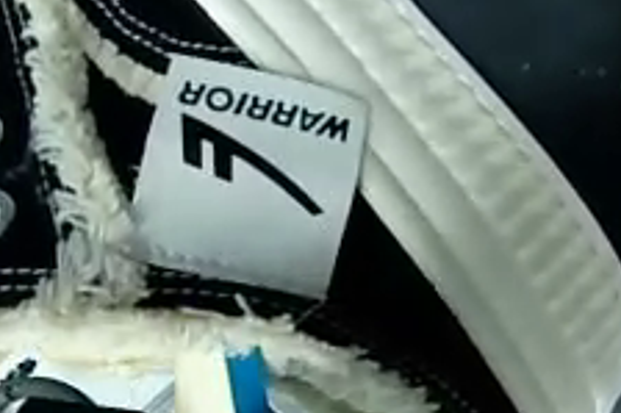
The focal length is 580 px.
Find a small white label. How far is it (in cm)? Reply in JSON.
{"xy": [253, 151], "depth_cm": 9.5}
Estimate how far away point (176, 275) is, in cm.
9.4
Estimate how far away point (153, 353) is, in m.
0.09
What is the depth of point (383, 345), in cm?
9.6
